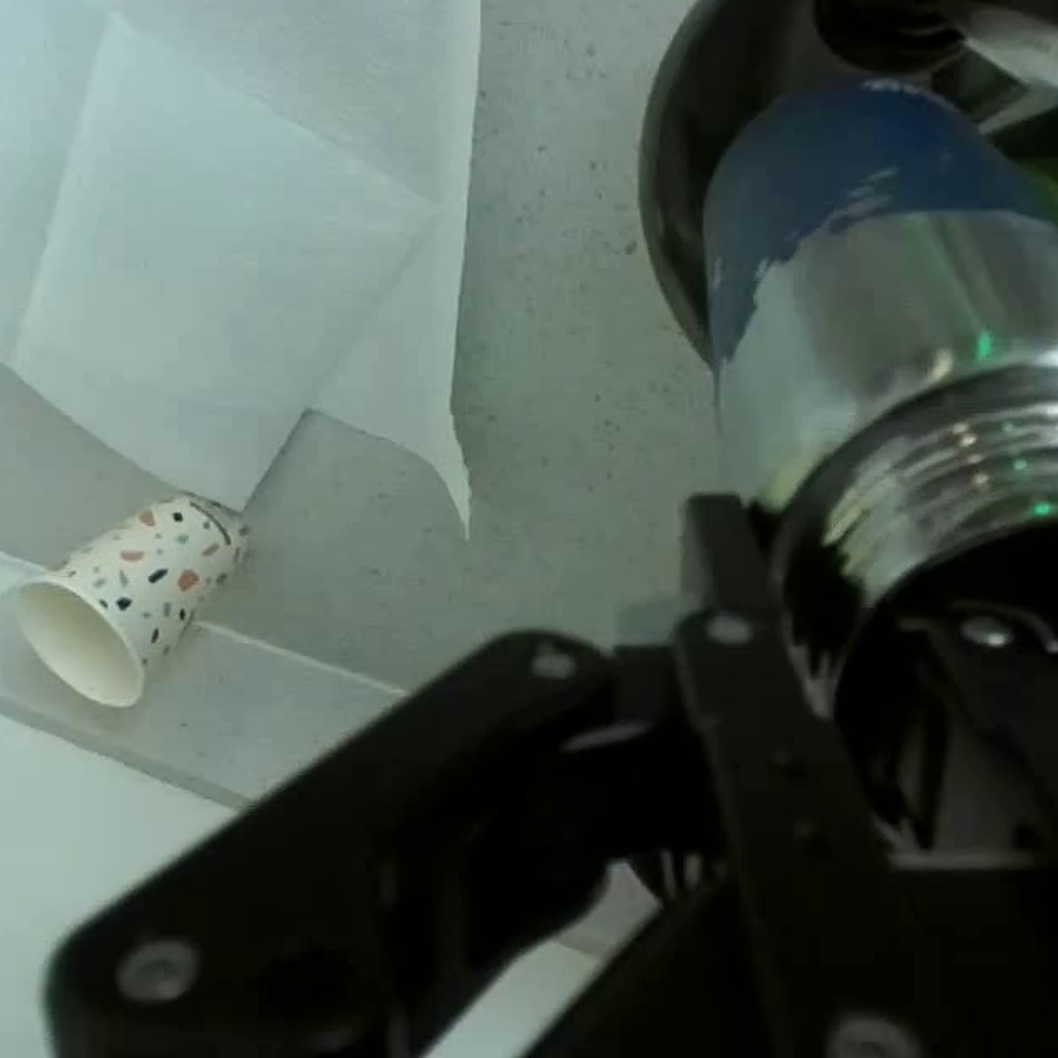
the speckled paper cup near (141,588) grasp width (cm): 7.3
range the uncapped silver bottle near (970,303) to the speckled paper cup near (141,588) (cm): 56.4
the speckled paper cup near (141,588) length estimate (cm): 12.5
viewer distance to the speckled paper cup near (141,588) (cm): 64.6
